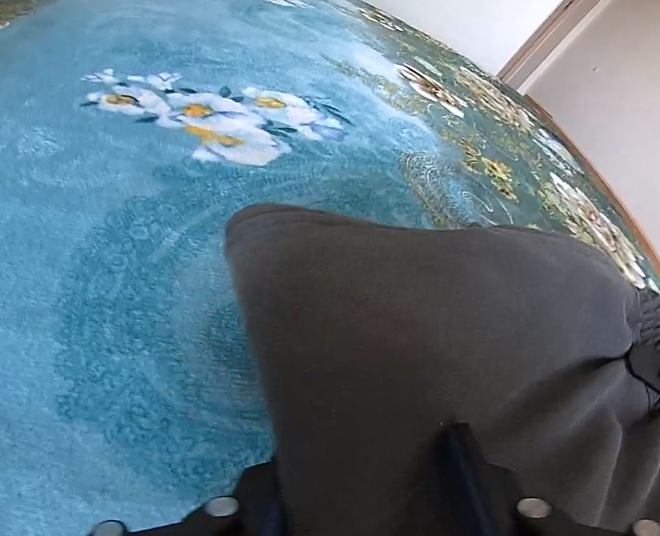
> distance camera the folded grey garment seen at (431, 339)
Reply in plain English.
Estimated at 13.6 cm.
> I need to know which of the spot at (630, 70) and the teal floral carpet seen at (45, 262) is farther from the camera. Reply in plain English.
The spot at (630, 70), it's more distant.
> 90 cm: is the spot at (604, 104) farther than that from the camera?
yes
